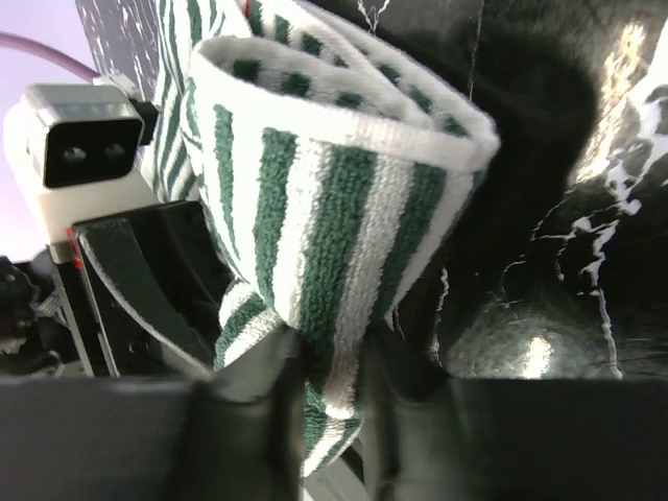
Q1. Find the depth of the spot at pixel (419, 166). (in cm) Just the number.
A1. 8.5

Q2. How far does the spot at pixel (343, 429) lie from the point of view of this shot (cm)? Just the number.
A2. 13.6

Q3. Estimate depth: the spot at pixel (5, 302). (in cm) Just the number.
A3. 22.4

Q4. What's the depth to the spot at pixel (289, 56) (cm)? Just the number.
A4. 10.3

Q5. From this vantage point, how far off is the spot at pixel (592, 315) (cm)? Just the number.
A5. 10.4

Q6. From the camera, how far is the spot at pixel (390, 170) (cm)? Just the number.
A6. 8.4

